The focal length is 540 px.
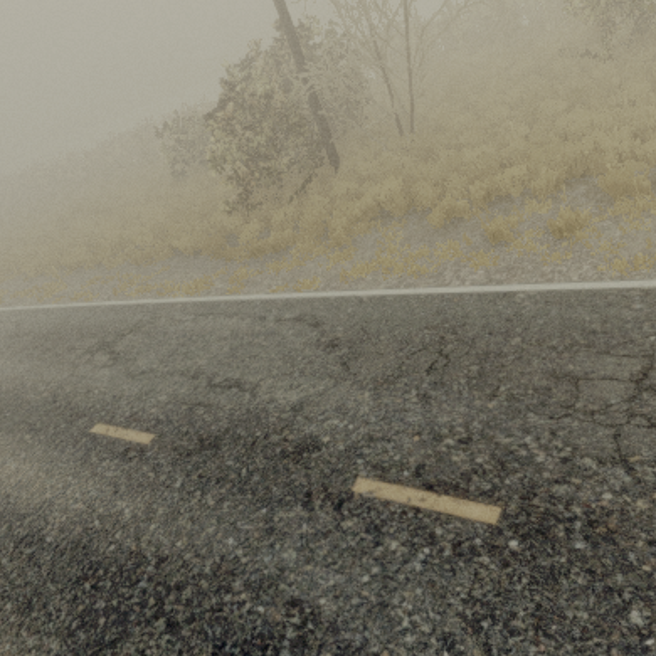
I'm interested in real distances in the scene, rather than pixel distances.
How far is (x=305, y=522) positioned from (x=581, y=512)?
256cm

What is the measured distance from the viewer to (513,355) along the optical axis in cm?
621

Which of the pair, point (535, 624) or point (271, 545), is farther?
point (271, 545)

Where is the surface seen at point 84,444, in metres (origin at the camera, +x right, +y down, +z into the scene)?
(-3.71, 1.80, 8.16)

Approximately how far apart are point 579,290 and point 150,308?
28.6 feet

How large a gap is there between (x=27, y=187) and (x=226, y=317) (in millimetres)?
31348

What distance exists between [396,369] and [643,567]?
3.53 metres

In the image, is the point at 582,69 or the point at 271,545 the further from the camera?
the point at 582,69

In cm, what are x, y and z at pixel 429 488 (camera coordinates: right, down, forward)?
(98, 156, 509)

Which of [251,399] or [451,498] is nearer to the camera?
[451,498]

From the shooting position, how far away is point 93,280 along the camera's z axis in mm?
15832

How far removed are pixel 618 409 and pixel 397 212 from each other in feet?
22.8

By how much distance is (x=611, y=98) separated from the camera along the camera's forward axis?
11286 millimetres

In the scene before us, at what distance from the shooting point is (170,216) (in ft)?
55.5

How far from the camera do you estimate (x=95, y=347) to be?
36.6 feet

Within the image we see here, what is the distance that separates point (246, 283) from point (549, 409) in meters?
7.45

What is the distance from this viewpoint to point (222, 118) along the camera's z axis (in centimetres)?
1381

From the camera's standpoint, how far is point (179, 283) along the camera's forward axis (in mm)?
12795

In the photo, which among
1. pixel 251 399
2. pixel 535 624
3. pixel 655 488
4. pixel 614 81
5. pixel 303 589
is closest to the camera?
pixel 535 624

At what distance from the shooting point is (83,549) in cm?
631

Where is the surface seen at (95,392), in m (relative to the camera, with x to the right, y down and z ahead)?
(-4.09, 1.16, 9.44)

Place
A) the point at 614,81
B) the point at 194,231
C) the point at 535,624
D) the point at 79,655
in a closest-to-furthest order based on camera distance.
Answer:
the point at 535,624, the point at 79,655, the point at 614,81, the point at 194,231
